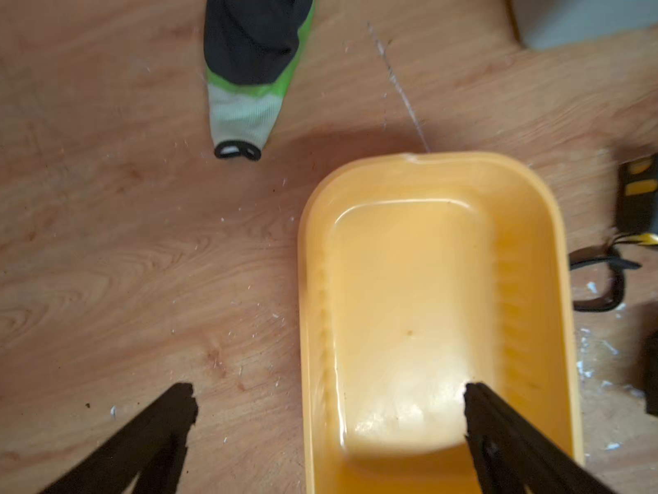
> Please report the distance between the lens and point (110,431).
0.248 m, roughly.
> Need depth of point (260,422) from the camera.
Its depth is about 0.242 m.
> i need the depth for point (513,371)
Maybe 0.220 m.
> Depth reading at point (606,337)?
Approximately 0.231 m.
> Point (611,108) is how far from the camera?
0.236 m, roughly.
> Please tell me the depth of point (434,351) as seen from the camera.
It's 0.235 m away.
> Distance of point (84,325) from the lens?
0.252 m from the camera.
